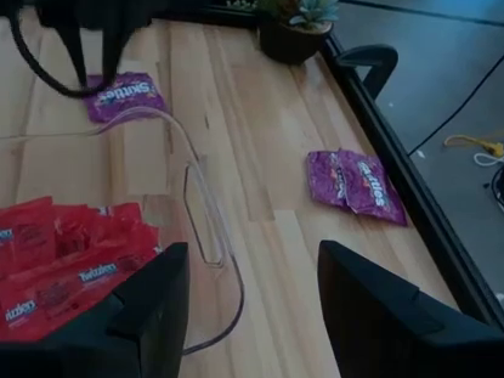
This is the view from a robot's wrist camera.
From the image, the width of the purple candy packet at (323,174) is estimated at 0.04 m.
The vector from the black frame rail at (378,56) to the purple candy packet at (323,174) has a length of 0.25 m.
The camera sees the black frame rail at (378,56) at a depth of 0.56 m.
